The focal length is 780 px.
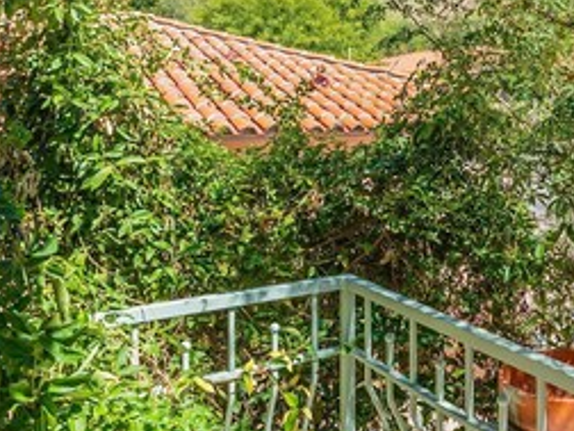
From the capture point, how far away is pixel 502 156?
3.28 m

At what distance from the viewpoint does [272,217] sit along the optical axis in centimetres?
321

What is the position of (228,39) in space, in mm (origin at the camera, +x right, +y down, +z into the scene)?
(-776, -2391, 10463)

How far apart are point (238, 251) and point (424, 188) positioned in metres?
0.81

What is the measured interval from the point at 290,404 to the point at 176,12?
23484 mm

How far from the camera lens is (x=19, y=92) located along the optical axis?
2.68 metres

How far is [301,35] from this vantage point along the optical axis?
24.8 meters

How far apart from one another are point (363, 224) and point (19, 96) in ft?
4.75

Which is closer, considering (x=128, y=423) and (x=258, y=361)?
(x=128, y=423)

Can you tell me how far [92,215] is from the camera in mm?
2776

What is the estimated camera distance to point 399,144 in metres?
3.40

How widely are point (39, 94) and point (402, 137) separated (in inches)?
61.0

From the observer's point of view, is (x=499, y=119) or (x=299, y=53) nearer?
(x=499, y=119)

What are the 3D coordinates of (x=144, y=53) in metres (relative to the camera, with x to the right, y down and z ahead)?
(-0.53, -0.61, 2.93)

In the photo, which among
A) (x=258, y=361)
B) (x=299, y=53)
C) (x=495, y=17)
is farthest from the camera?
(x=299, y=53)

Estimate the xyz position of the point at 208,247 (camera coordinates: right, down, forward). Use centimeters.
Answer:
(-29, 11, 305)

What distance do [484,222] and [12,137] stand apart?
74.5 inches

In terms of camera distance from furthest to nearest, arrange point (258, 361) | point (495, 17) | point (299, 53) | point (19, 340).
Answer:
point (299, 53), point (495, 17), point (258, 361), point (19, 340)

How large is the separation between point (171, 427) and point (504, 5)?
7.83 feet

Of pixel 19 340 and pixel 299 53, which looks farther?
pixel 299 53

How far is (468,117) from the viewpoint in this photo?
3228 millimetres

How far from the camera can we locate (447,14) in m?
3.85

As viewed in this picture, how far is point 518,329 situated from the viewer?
355 centimetres
